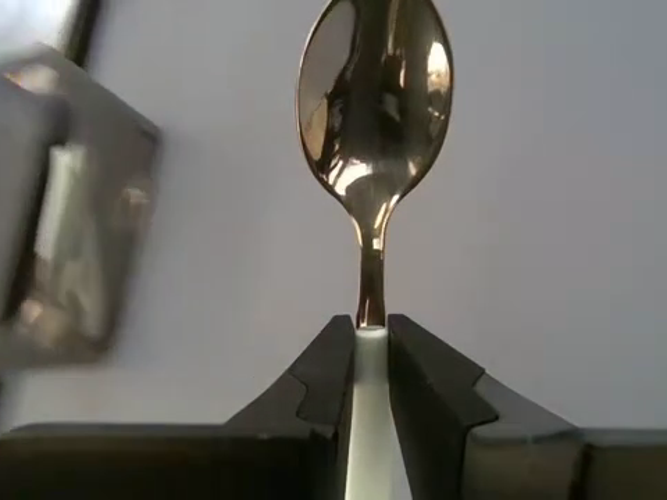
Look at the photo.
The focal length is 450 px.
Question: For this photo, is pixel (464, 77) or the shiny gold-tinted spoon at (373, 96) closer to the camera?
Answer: the shiny gold-tinted spoon at (373, 96)

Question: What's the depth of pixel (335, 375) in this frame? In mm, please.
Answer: about 72 mm

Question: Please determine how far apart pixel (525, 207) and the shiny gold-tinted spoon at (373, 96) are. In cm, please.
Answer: about 10.9 cm

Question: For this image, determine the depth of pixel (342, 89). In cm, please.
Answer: about 10.1 cm

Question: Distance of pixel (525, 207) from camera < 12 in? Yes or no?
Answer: yes

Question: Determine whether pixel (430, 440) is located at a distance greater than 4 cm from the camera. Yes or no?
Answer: yes

